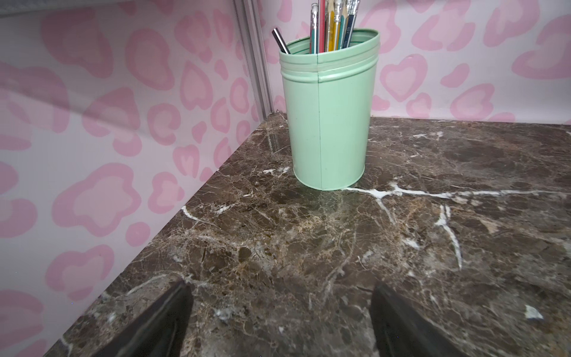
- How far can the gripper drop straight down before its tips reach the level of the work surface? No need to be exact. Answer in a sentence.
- The tips are 97 mm up.
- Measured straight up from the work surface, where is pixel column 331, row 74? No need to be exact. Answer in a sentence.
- It's 139 mm up.
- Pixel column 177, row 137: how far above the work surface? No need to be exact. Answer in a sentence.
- It's 62 mm up.
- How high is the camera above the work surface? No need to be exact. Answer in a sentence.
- The camera is at 196 mm.
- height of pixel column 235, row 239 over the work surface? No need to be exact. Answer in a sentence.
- It's 0 mm up.
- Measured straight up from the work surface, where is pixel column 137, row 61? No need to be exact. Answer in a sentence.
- Its height is 169 mm.
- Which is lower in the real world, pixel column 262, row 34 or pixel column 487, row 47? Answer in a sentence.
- It's pixel column 487, row 47.
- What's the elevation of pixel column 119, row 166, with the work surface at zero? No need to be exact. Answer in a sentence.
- It's 74 mm up.
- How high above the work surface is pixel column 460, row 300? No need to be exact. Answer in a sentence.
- Its height is 0 mm.
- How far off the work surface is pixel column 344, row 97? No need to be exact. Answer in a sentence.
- It's 118 mm up.
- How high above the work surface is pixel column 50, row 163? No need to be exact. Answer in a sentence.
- It's 115 mm up.
